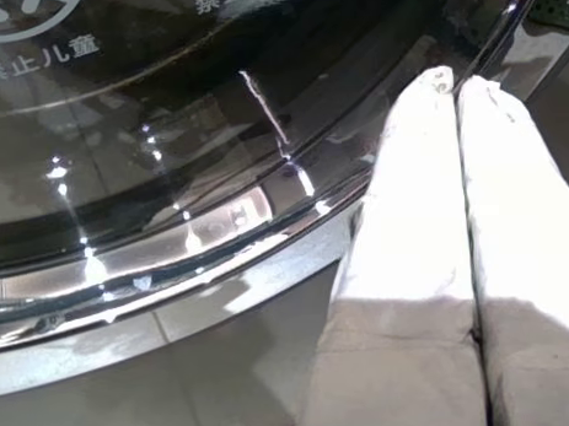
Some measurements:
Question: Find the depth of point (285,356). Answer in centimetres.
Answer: approx. 56.0 centimeters

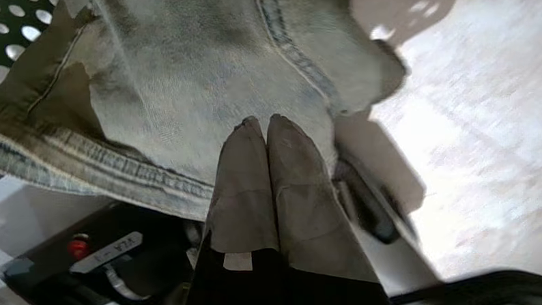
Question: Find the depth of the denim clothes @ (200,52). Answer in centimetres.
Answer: approx. 23.1 centimeters

